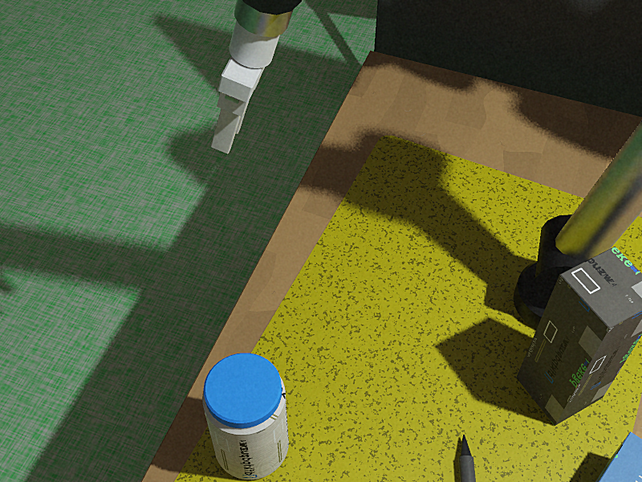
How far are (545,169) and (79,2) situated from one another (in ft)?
5.860

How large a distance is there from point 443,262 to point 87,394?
91.2 cm

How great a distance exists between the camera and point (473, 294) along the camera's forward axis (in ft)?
3.235

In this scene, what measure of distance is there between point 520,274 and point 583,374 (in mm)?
205

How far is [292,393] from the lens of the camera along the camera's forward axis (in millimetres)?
901

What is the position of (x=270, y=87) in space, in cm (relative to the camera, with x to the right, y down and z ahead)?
(-14.1, -42.2, 217.7)

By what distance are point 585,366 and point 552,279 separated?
0.436 feet

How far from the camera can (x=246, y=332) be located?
3.120 ft

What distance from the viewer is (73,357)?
1657mm

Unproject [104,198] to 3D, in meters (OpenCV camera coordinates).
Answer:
(-0.529, -0.105, 1.929)

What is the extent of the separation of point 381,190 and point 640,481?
0.498 metres

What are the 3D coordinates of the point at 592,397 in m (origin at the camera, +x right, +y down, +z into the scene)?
(0.300, 0.173, 0.871)

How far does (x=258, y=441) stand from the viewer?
30.01 inches

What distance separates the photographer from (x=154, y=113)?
2112 millimetres

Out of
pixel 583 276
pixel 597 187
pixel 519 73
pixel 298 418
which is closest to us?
pixel 583 276

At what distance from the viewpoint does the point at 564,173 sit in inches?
43.86

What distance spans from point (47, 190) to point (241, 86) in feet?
4.284

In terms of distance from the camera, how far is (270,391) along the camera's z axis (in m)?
0.749

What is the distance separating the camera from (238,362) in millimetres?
768

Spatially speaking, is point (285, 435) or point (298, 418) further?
point (298, 418)

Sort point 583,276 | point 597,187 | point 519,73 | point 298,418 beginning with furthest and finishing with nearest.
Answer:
point 519,73, point 298,418, point 597,187, point 583,276

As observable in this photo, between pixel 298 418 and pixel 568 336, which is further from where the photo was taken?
pixel 298 418
